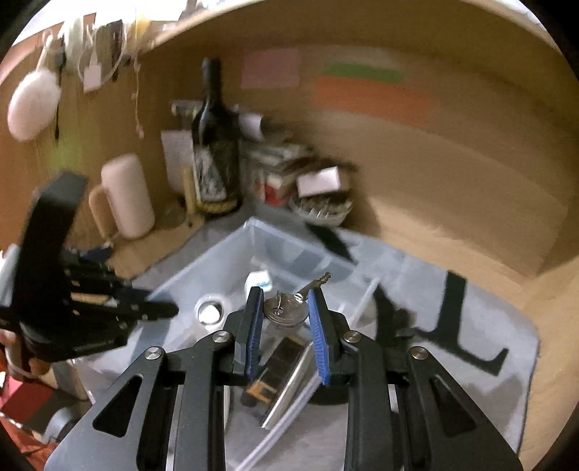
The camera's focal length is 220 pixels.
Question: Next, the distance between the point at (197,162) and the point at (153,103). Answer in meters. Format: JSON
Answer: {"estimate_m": 0.205}

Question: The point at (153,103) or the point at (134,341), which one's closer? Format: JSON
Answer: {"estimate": "point at (134,341)"}

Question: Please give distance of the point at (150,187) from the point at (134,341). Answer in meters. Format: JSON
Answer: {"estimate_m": 0.332}

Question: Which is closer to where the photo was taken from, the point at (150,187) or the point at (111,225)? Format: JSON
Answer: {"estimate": "point at (111,225)"}

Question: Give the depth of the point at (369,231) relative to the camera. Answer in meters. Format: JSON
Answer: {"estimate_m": 0.416}

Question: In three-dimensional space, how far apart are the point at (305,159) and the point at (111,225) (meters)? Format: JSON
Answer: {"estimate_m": 0.401}

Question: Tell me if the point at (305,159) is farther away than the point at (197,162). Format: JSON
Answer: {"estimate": true}

